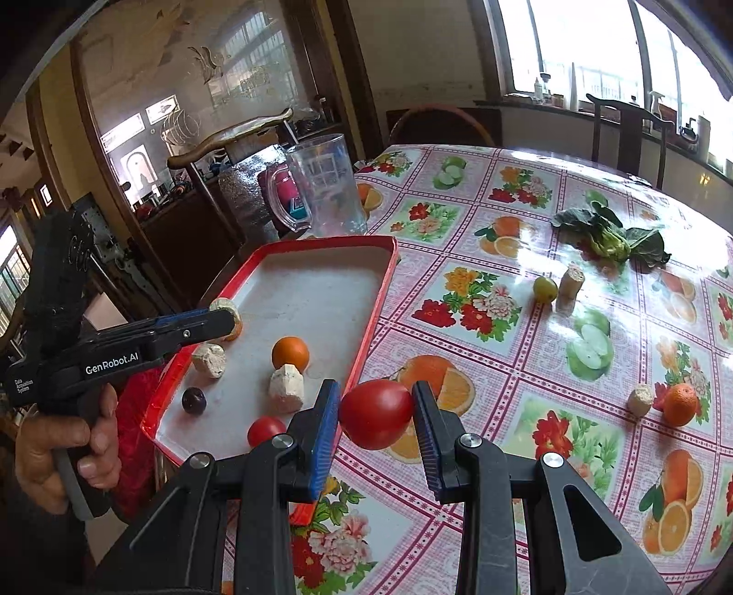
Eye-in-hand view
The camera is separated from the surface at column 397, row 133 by 63.7 inches.
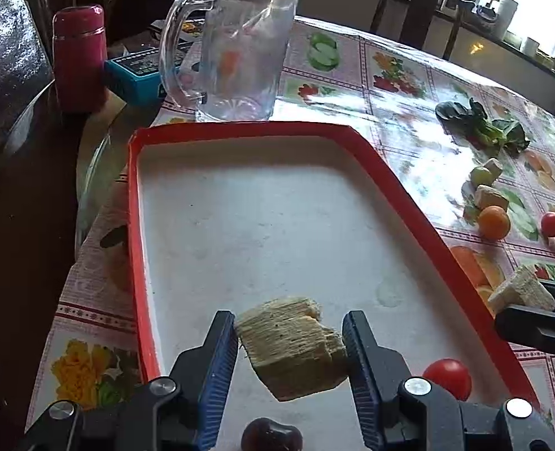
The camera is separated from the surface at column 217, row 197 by 10.3 inches.
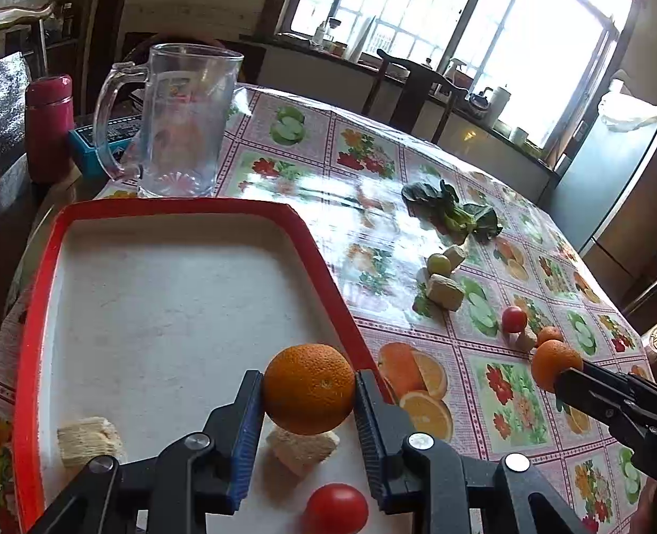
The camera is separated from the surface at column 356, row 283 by 11.6 inches.
